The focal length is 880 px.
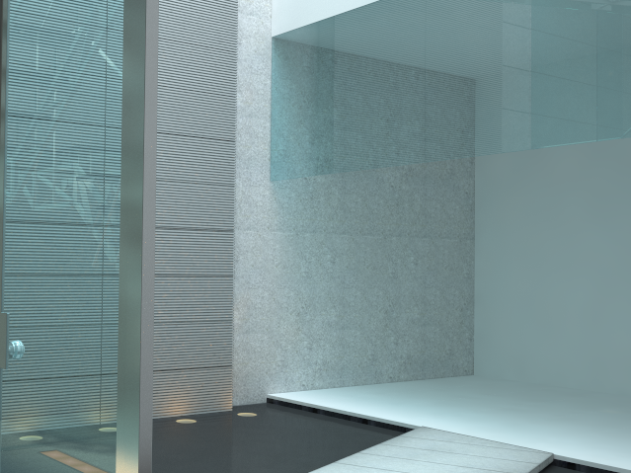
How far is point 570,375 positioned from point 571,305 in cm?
56

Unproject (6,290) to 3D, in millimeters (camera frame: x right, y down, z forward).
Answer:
(-793, 139, 2197)

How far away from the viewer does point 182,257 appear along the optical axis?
577 cm

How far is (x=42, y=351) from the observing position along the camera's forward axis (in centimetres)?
200

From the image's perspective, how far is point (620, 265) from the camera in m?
6.85

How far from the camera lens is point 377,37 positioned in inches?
222

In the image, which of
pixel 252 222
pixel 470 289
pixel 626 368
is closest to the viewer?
pixel 252 222

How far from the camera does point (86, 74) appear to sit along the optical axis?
6.12 ft

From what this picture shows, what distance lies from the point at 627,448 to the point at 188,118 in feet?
10.9

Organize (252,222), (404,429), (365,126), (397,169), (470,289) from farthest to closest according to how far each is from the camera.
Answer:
1. (470,289)
2. (397,169)
3. (252,222)
4. (365,126)
5. (404,429)

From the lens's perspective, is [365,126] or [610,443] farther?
[365,126]

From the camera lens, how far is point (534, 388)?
707cm

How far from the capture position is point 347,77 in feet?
19.2

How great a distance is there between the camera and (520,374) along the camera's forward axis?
7514 mm

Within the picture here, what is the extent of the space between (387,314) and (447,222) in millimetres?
1063

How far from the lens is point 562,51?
460cm

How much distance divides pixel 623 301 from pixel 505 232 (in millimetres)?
1231

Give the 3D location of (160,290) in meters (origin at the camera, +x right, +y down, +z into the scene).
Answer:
(-1.01, 0.35, 5.65)

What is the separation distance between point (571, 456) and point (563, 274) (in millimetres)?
2942

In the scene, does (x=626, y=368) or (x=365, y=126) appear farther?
(x=626, y=368)

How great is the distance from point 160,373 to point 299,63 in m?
2.39

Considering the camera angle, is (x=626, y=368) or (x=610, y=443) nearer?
(x=610, y=443)

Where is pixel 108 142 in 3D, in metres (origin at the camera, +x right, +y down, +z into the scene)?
(-0.43, -0.19, 1.78)
